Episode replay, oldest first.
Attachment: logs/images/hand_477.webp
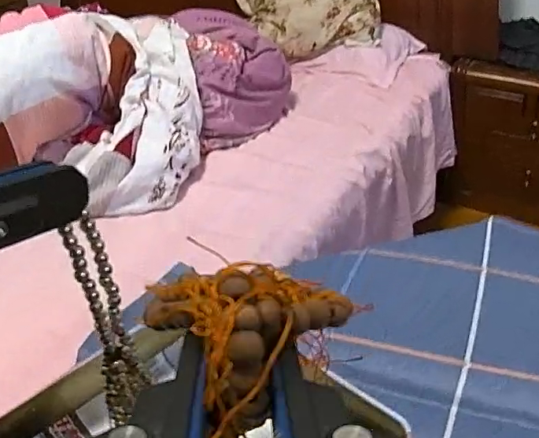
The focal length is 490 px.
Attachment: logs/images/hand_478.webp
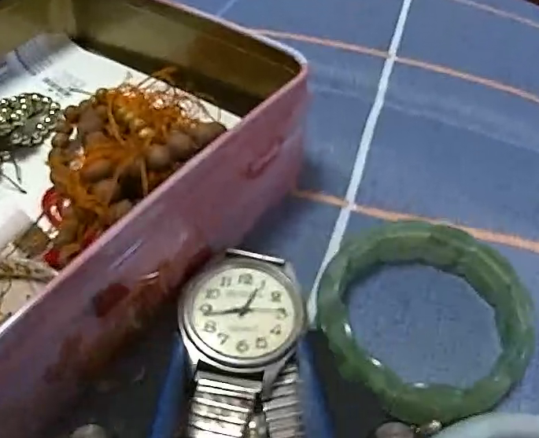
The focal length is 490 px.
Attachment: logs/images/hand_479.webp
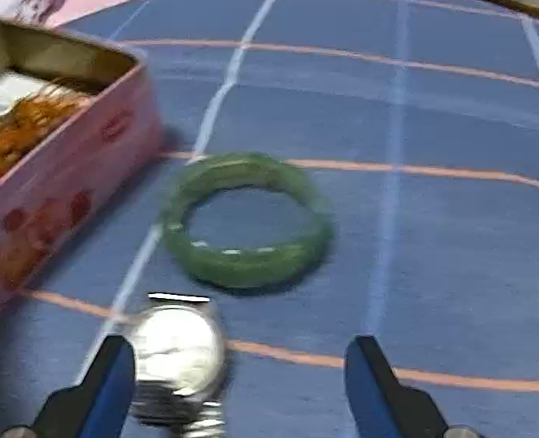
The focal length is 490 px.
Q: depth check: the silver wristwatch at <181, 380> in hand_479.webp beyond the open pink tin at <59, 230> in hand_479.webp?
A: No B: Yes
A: A
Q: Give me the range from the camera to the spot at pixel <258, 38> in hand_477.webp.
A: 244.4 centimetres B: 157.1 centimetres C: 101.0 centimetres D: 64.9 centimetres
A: C
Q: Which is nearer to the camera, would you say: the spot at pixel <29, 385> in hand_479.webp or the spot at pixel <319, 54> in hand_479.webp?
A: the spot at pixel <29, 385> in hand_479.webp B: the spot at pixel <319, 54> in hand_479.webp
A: A
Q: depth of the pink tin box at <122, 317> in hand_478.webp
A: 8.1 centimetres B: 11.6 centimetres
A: B
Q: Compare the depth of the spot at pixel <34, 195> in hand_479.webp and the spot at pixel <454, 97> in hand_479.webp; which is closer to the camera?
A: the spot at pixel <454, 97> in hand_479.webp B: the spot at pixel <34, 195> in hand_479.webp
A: B
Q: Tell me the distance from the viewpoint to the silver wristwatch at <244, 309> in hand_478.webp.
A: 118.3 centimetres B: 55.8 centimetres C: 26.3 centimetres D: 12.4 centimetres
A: D
